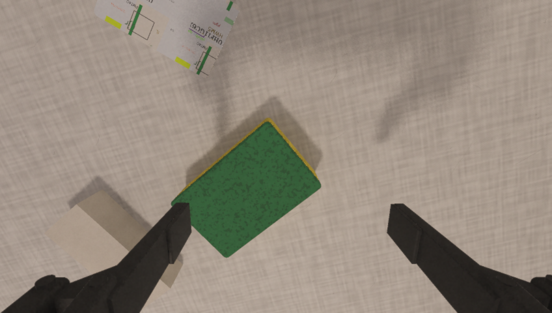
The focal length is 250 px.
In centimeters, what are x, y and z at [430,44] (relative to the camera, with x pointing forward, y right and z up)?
(17.8, 11.0, 8.0)

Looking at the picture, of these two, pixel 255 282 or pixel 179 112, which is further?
pixel 255 282

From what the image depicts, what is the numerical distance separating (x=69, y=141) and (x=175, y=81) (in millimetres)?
97

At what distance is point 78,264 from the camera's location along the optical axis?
0.224m

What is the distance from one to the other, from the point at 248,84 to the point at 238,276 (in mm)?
168

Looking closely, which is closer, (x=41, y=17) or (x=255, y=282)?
(x=41, y=17)

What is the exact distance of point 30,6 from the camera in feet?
0.560

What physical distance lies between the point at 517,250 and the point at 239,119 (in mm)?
267

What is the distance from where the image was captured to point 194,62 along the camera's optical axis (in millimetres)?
180

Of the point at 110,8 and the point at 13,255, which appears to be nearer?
the point at 110,8

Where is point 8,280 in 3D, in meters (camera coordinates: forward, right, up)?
(0.228, -0.243, -0.113)

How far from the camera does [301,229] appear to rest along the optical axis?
0.707 ft

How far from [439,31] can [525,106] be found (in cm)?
9.0

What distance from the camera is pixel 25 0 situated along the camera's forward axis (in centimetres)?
17.0

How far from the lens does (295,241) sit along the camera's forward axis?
21.8 centimetres

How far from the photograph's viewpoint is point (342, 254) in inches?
8.74

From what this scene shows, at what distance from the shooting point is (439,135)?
19.5 centimetres

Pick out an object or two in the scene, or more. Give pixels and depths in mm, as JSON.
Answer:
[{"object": "sponge", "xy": [248, 188], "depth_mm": 172}, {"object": "block", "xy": [104, 237], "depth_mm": 185}, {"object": "card", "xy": [175, 27], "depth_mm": 174}]
